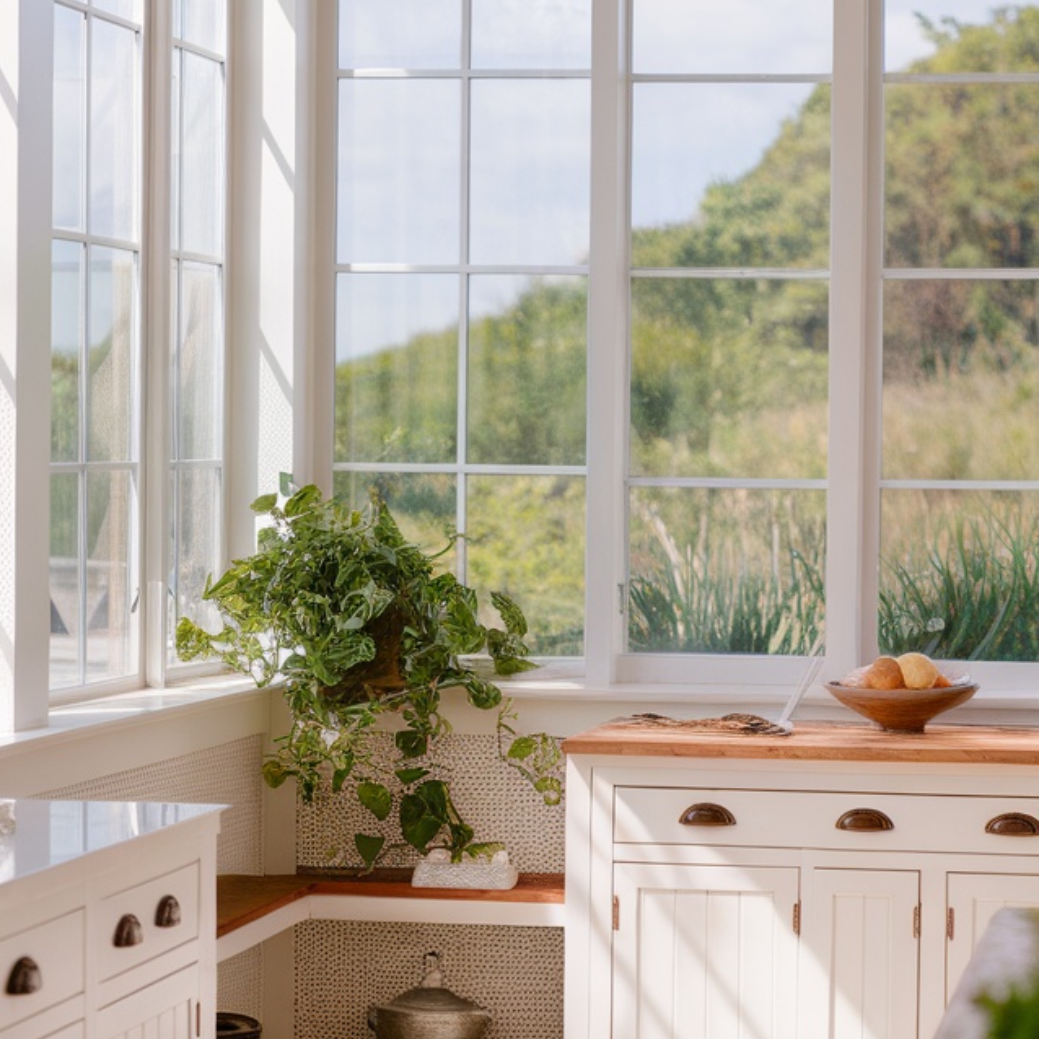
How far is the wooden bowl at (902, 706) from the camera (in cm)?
518.0
